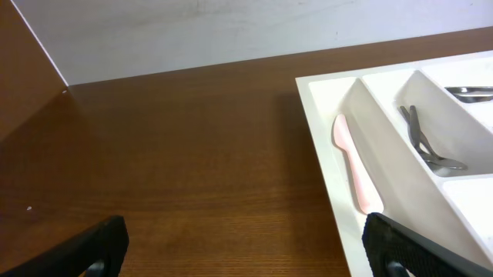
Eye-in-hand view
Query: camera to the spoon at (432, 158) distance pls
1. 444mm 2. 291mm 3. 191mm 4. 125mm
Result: 2.
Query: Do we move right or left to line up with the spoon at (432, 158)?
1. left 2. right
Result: 2.
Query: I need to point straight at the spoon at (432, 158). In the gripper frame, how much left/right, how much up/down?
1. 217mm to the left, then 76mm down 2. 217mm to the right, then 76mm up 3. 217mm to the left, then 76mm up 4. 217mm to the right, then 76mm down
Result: 4.
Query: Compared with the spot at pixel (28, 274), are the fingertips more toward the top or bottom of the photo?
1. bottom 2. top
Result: 2.
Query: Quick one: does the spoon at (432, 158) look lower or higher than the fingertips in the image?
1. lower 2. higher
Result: 2.
